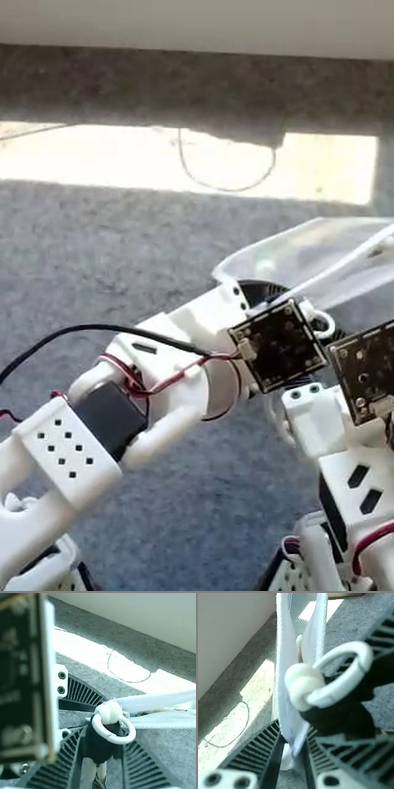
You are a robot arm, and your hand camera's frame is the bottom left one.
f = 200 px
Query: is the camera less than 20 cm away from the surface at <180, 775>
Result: No.
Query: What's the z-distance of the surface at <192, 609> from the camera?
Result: Close to 41.8 cm.
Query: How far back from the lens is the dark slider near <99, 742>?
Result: The dark slider near <99, 742> sits about 10.8 cm away.
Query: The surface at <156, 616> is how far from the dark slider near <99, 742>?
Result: approx 43.4 cm
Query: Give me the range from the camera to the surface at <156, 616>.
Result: Somewhere near 46.6 cm.
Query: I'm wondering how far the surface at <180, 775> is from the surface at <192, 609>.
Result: About 33.9 cm, straight-line.
